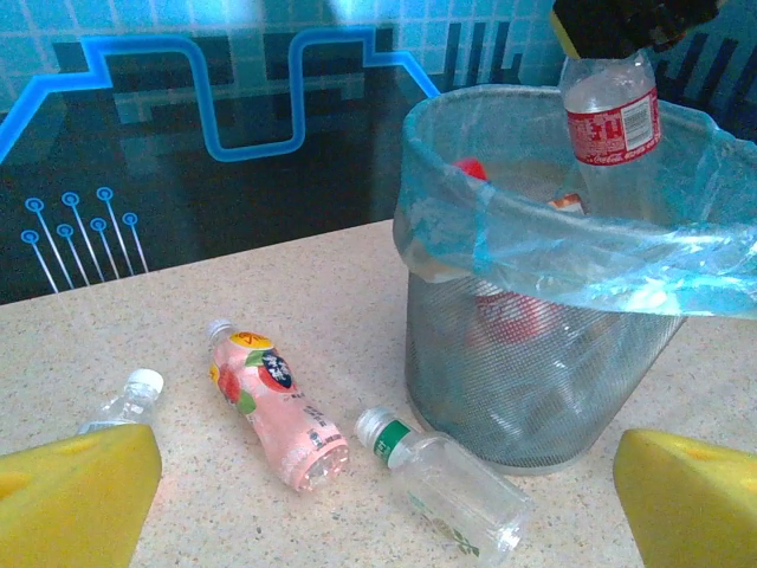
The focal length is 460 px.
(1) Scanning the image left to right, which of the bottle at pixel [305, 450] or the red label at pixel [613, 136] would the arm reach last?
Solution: The red label.
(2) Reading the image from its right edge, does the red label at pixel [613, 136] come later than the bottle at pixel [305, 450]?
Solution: No.
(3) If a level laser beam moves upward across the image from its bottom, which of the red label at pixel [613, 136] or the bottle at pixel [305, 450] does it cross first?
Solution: The bottle.
